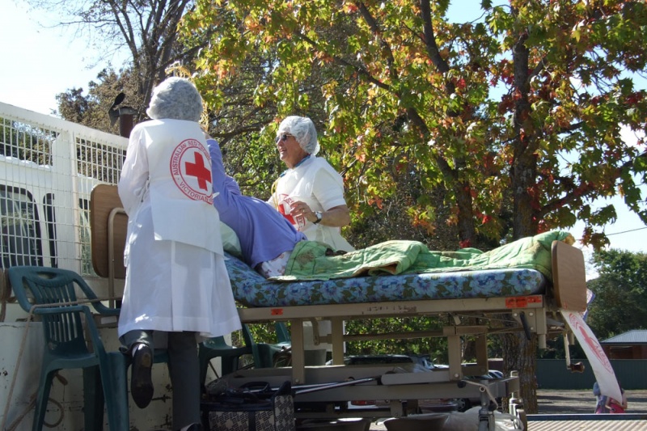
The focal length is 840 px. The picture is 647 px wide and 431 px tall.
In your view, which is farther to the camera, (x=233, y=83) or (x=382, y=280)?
(x=233, y=83)

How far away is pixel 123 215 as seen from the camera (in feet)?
16.2

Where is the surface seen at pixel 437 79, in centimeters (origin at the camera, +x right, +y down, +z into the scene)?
(141, -168, 1037)

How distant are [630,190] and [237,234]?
6.10 m

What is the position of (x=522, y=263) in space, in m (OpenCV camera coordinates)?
(0.95, 0.23, 3.99)

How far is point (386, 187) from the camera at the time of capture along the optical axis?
11.8 meters

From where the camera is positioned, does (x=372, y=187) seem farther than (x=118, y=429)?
Yes

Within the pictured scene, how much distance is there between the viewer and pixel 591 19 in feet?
31.1

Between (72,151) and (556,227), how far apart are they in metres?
6.75

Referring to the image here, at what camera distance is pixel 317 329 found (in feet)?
16.7

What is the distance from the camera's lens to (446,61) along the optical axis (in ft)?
34.9

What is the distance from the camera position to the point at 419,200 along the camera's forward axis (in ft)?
36.4

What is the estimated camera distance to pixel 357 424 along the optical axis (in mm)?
4949

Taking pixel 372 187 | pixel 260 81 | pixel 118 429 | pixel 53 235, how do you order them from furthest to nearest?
1. pixel 260 81
2. pixel 372 187
3. pixel 53 235
4. pixel 118 429

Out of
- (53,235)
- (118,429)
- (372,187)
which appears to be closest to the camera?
(118,429)

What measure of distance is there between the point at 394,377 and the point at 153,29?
580 inches

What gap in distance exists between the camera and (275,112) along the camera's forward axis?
51.8ft

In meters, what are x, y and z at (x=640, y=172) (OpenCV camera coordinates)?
(3.59, -0.49, 9.49)

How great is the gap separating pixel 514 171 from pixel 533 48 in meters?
1.58

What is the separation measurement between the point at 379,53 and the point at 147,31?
856cm

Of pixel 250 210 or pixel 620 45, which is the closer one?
pixel 250 210

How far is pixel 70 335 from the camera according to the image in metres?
4.12

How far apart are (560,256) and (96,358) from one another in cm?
222
